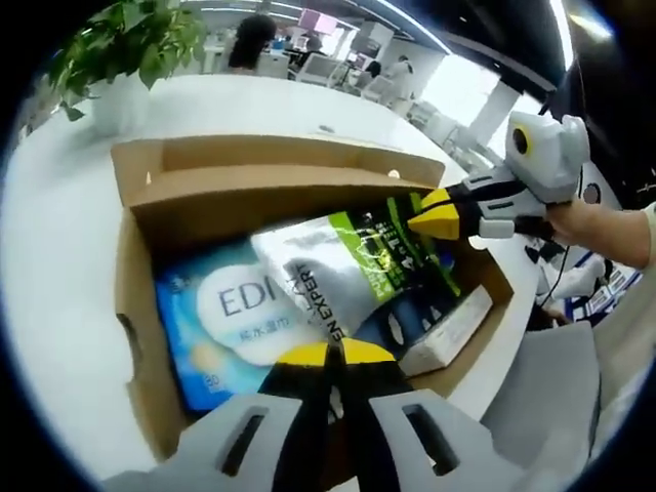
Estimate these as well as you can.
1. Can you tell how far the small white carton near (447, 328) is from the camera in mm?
approx. 139 millimetres
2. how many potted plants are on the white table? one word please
one
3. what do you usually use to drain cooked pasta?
a colander
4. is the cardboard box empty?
no, it has several packaged items in it.
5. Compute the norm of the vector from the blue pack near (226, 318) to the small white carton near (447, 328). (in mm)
approx. 155 millimetres
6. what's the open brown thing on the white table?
a cardboard box
